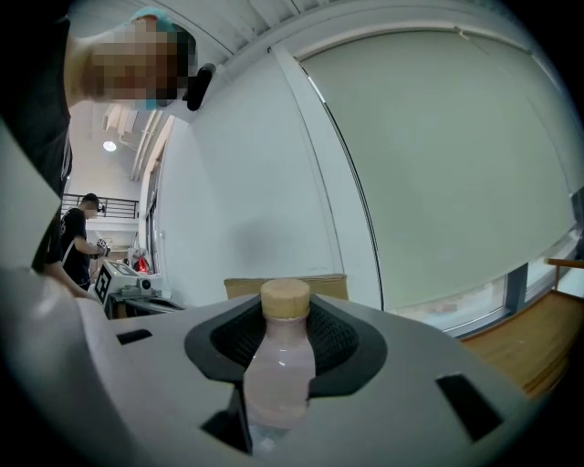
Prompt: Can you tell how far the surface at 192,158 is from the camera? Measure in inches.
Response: Maybe 41.2 inches.

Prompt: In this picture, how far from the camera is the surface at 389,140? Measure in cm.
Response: Roughly 51.3 centimetres.

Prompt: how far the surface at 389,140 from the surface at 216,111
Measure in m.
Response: Somewhere around 1.366 metres.

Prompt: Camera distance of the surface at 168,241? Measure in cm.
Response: About 129.8 centimetres from the camera.

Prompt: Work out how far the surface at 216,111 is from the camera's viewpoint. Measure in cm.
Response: Looks like 91.3 centimetres.

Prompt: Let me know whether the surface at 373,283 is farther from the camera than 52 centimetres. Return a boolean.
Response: False

